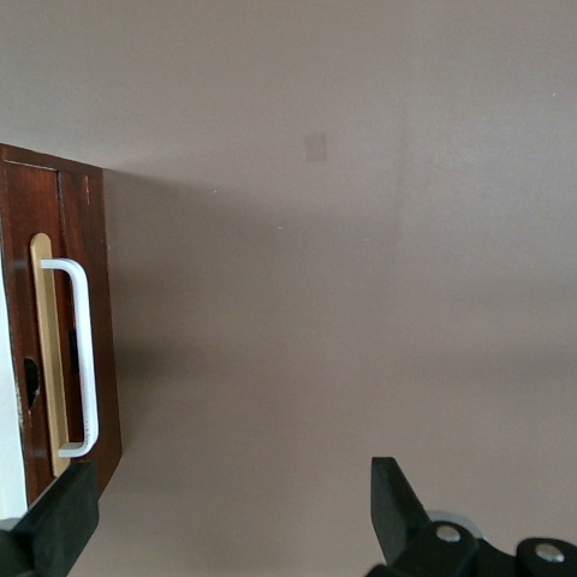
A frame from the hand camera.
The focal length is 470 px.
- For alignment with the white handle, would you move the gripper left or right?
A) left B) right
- A)
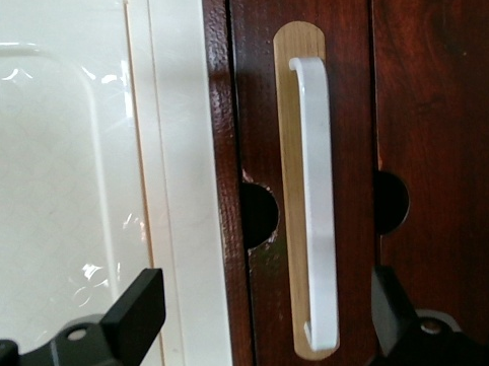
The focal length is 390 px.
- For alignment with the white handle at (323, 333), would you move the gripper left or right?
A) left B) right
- B)
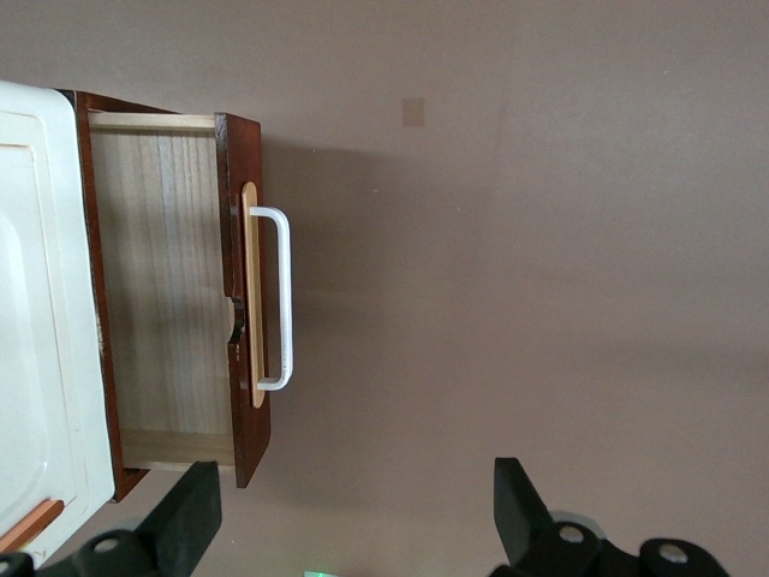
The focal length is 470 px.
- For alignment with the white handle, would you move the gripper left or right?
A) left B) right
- A)
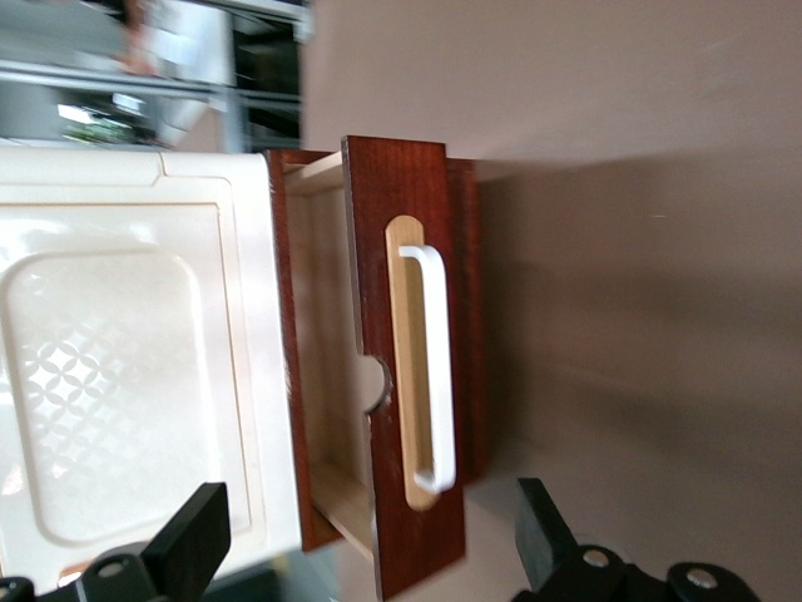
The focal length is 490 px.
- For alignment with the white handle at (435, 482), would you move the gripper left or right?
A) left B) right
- B)
